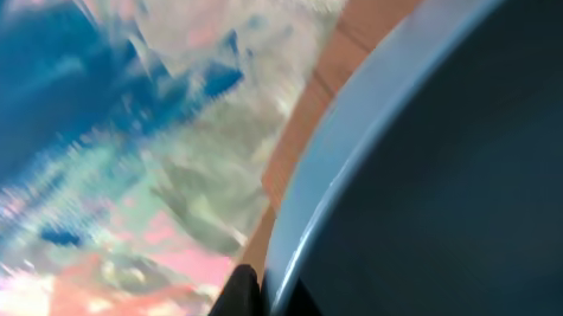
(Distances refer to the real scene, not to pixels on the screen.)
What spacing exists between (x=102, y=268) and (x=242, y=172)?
0.293 meters

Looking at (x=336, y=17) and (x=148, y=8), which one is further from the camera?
(x=336, y=17)

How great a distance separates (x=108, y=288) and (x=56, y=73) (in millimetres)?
409

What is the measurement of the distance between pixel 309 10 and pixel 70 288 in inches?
23.55

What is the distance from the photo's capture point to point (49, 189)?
0.530 m

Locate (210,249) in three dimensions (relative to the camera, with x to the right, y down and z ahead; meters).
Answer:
(-0.134, 0.170, 0.720)

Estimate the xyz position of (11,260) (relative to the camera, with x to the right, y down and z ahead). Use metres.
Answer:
(-0.414, 0.158, 0.571)

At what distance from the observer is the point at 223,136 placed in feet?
1.951

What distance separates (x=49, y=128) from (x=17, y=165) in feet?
0.227

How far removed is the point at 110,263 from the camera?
65.0cm

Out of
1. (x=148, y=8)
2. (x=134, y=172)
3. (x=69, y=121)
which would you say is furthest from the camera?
(x=134, y=172)

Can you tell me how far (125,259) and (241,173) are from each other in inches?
10.00

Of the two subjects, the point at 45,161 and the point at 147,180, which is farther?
the point at 147,180

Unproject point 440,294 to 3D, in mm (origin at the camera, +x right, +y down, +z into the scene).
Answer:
(59, 51, 147)

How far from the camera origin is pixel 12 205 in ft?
1.707

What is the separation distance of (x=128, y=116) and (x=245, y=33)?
19.7 cm

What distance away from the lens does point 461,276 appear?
0.488 ft

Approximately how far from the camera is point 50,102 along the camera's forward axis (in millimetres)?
466

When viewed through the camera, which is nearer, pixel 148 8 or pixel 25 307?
pixel 148 8

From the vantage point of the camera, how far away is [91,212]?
580 mm

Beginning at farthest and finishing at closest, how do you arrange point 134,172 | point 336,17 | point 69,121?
1. point 134,172
2. point 336,17
3. point 69,121

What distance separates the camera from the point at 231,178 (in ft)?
2.113

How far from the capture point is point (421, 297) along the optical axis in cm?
14.5
